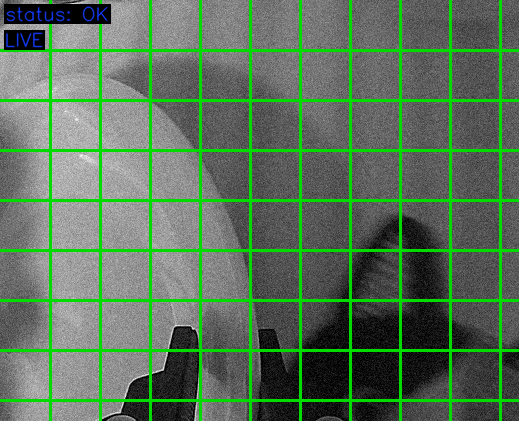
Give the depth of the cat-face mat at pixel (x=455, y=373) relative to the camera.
120 millimeters

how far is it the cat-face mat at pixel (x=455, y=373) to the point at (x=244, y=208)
91 millimeters

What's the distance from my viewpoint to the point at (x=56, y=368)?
159 millimeters

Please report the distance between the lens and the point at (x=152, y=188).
139 millimeters

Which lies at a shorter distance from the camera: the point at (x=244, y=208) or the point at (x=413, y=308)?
The point at (x=413, y=308)

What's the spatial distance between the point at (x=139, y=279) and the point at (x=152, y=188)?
31 millimeters

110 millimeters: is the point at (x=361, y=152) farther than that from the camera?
Yes

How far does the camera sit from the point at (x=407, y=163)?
136 millimeters

